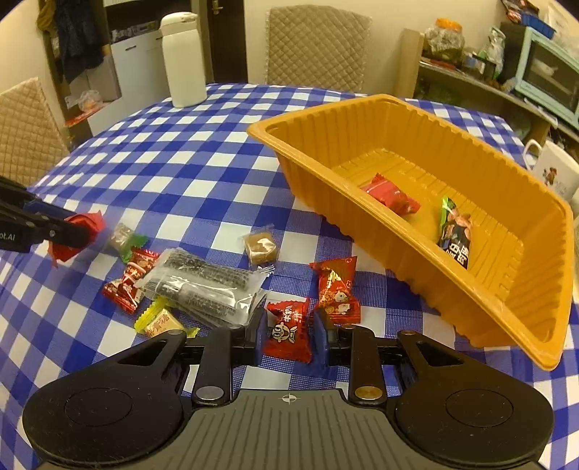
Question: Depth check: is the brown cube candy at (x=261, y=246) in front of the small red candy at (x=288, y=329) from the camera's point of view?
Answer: no

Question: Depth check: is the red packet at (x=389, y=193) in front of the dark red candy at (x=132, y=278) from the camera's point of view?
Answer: no

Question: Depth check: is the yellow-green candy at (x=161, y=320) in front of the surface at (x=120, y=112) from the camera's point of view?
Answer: yes

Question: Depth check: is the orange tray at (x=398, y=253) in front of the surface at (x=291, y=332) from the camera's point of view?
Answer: no

